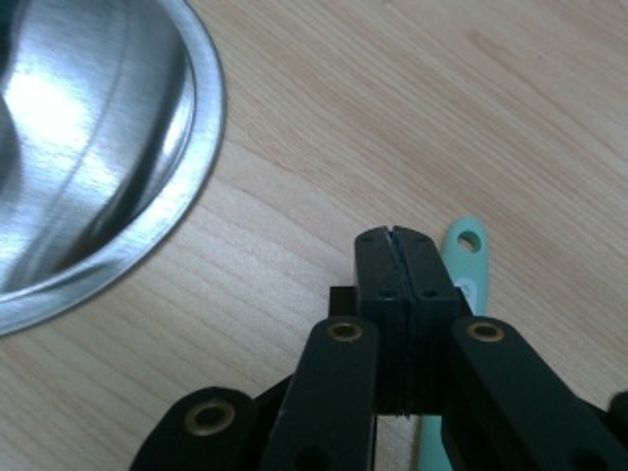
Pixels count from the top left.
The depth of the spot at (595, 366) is 0.123m.
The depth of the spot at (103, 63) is 0.150m.
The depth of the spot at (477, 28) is 0.165m.
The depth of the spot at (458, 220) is 0.136m.
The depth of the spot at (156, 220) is 0.133m.
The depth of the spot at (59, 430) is 0.116m.
